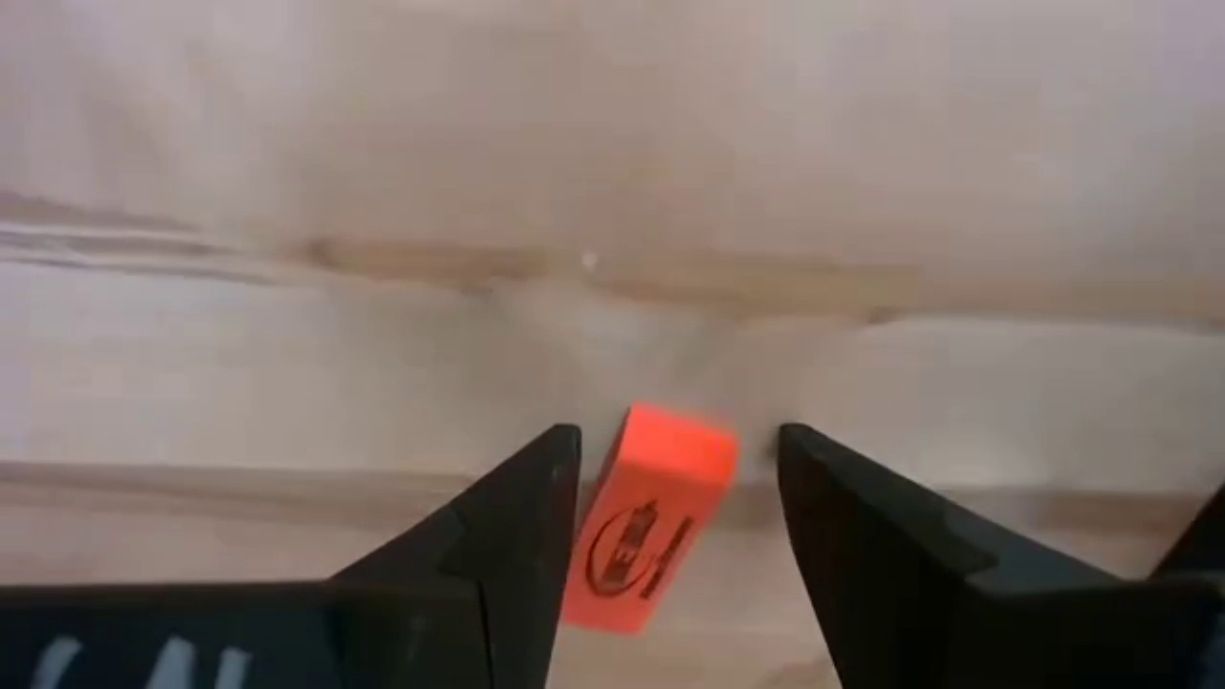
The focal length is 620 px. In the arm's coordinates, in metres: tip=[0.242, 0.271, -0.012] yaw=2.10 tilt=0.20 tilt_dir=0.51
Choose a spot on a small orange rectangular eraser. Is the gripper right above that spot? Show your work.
Small orange rectangular eraser: at (670, 467)
Spot straight below the gripper: (683, 436)
Error right in the image ≈ -0.002 m
Error up in the image ≈ -0.005 m
Image right, in the arm's axes = (cos(yaw), sin(yaw)) = (cos(2.10), sin(2.10)) = (-0.505, 0.863)
Image up, in the arm's axes = (-sin(yaw), cos(yaw)) = (-0.863, -0.505)
Move = error right * image right + error up * image up = -0.002 * (-0.505, 0.863) + (-0.005) * (-0.863, -0.505) = (0.005, 0.001) m
Goal = tip + move = (0.242, 0.271) + (0.005, 0.001) = (0.247, 0.272) m
Length of the move = sqrt(0.005^2 + 0.001^2) = 0.005 m
Lined up (within 0.02 m)? 0.005 < 0.02, so yes
